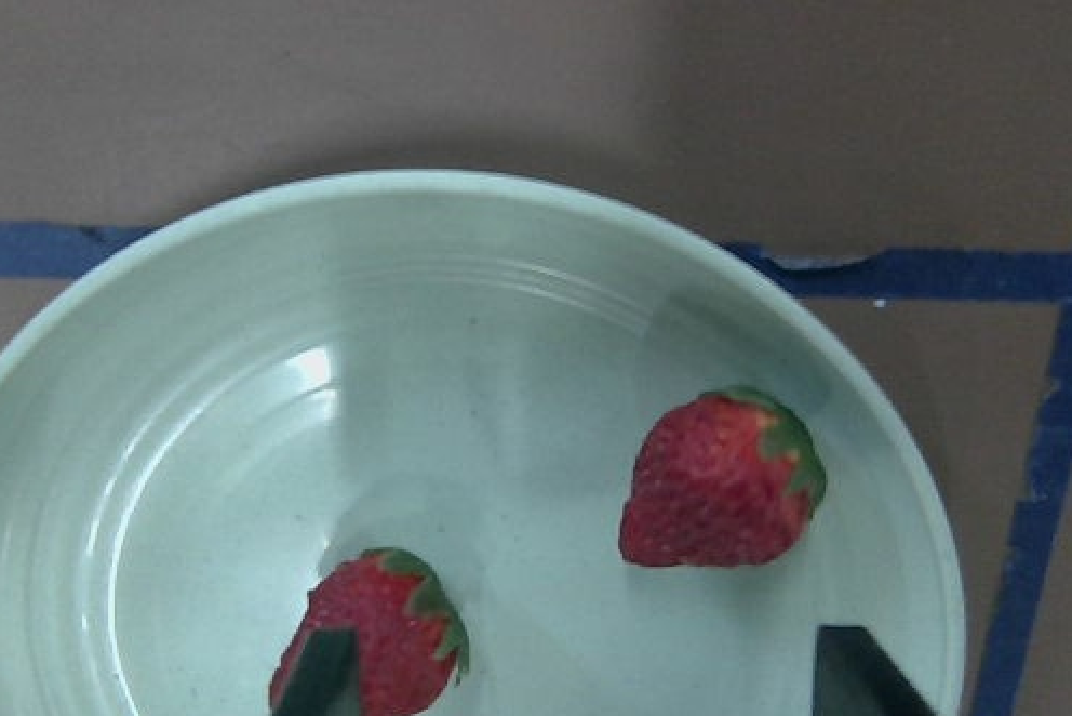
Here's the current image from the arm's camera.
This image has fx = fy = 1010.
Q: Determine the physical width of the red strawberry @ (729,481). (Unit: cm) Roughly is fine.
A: 3 cm, roughly.
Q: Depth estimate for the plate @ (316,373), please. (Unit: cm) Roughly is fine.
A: Its depth is about 19 cm.
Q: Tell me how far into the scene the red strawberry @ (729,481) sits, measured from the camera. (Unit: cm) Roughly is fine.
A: I'd say 17 cm.
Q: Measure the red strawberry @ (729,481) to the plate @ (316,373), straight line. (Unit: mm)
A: Looks like 77 mm.
